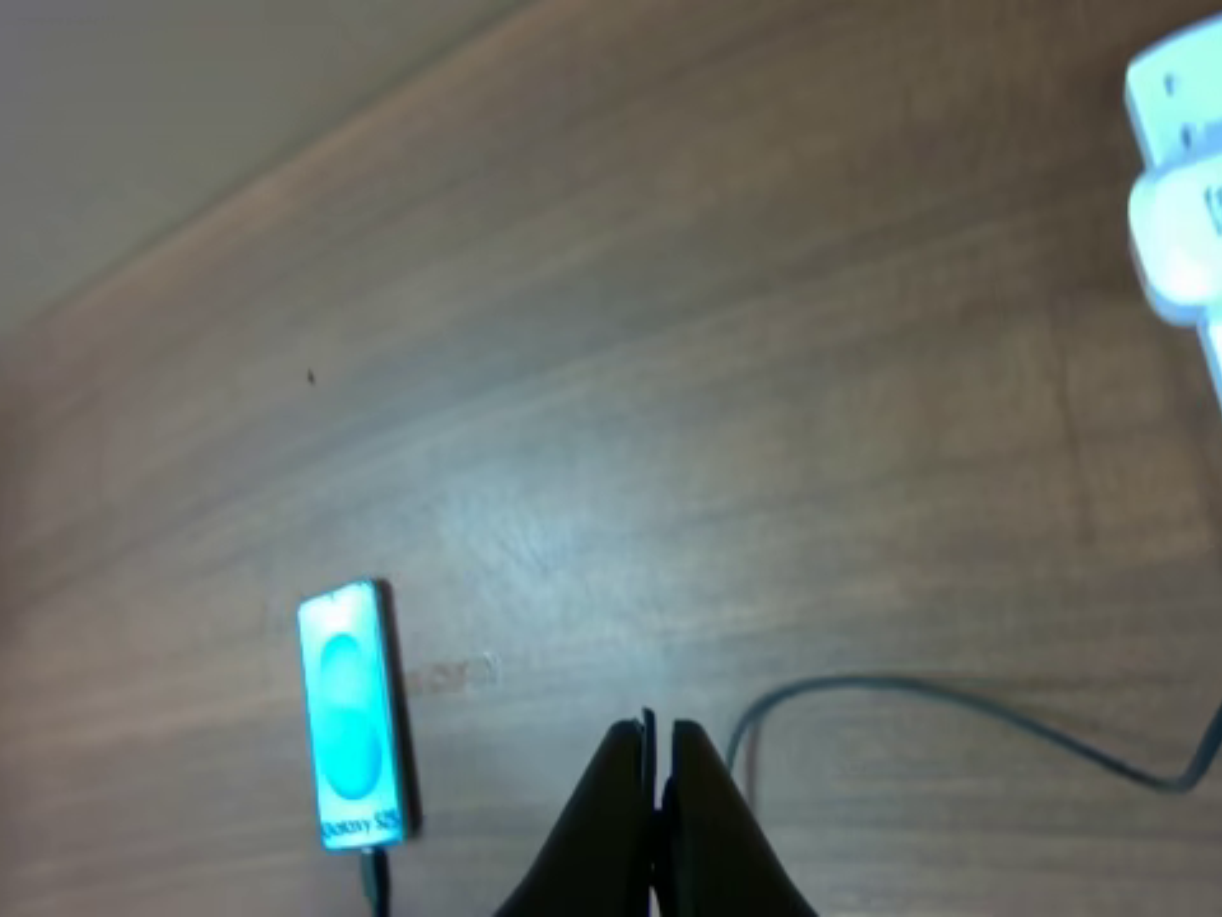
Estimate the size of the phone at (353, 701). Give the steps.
Physical span: about 14.6 cm
Endpoints: (340, 586), (370, 846)
Apparent span = sqrt((370 - 340)^2 + (846 - 586)^2) = 262 px
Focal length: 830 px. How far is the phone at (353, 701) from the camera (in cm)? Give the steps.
Depth = focal length * physical span / apparent span = 830 * 14.6 / 262 = 46.3 cm
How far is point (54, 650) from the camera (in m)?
0.65
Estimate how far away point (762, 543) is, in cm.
37.1
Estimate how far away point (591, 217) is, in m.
0.45
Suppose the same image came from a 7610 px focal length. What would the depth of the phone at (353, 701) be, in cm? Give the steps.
Depth = focal length * physical span / apparent span = 7610 * 14.6 / 262 = 424.1 cm
